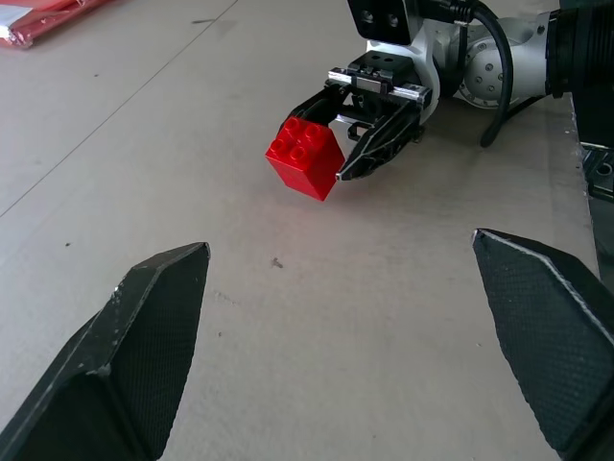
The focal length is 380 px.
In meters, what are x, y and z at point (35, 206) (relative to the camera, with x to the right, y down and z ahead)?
(-0.200, -0.019, 0.275)

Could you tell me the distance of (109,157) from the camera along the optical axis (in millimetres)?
306

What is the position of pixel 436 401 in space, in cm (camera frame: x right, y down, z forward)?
(5.9, 7.8, 17.2)

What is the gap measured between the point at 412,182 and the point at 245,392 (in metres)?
0.171

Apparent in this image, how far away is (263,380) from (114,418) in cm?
13.1

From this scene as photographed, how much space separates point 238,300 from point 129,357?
15.2 cm

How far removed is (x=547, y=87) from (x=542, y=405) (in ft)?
0.843

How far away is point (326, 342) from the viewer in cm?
19.4

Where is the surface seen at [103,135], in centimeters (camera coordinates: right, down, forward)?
(-17.7, -8.3, 32.6)

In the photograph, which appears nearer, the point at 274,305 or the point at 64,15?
the point at 274,305

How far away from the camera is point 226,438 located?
0.169 metres

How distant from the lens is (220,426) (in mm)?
172

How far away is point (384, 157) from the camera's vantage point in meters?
0.238

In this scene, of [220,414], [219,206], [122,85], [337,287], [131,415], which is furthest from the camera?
[122,85]

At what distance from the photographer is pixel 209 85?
0.365 m

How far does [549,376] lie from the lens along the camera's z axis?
0.070 m

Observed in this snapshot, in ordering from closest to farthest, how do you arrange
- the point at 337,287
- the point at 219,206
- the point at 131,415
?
the point at 131,415
the point at 337,287
the point at 219,206

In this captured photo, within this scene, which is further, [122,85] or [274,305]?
[122,85]

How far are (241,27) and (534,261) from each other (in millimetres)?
461

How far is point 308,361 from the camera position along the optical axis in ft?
0.619

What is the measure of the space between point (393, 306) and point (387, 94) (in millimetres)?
139

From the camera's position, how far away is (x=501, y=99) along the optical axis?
0.257 m

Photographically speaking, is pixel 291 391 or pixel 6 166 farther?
pixel 6 166
